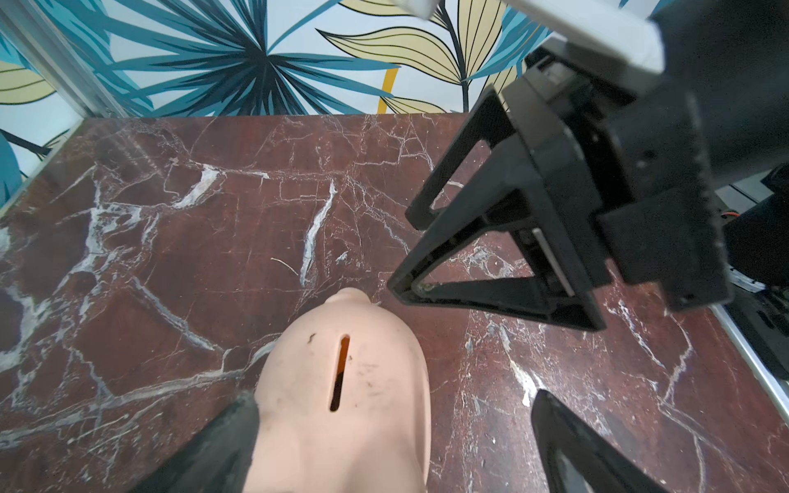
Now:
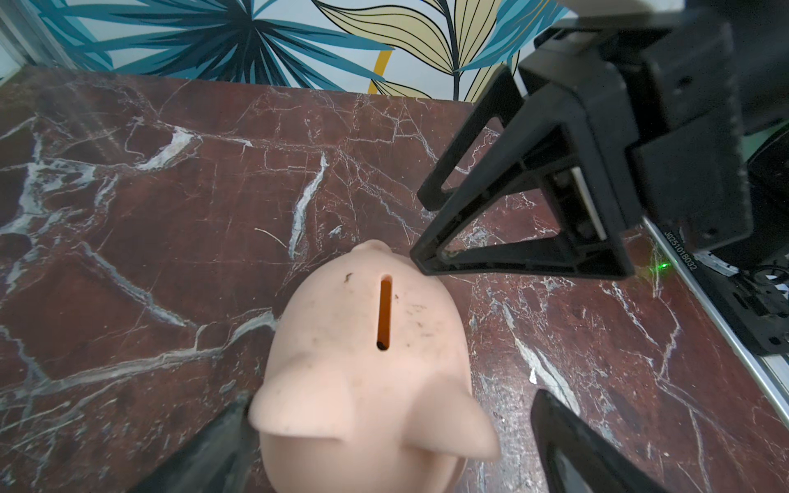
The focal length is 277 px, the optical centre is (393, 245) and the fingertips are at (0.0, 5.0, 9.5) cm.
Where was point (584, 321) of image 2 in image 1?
[584, 342]
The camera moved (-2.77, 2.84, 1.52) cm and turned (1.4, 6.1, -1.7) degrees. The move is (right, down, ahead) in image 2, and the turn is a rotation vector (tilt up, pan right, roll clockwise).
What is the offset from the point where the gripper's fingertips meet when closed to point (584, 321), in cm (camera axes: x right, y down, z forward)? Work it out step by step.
Match in image 1: (584, 342)
Lens distortion: small
Corrected for the turn = (584, 342) rotated by (-1.4, -6.1, 1.7) degrees = (542, 348)
Shift in x = 542 − 584 = -42 px
Pixels from centre = 542 − 393 = 149 px
Depth = (focal length × move right − pixels from centre × move ahead) ÷ shift = (277 × (-2.77) − 149 × 1.52) ÷ (-42) = (-767.29 − 226.48) ÷ (-42) = -993.77 ÷ (-42) = 23.7 cm
Right of the camera ≈ 16.5 cm
Down from the camera ≈ 6.1 cm
From the fingertips = (right, down, depth) − fingertips = (16.5, 6.1, 23.7) − (0.0, 5.0, 9.5) = (16.5, 1.1, 14.2) cm
Would closing now pinch that exact spot? no
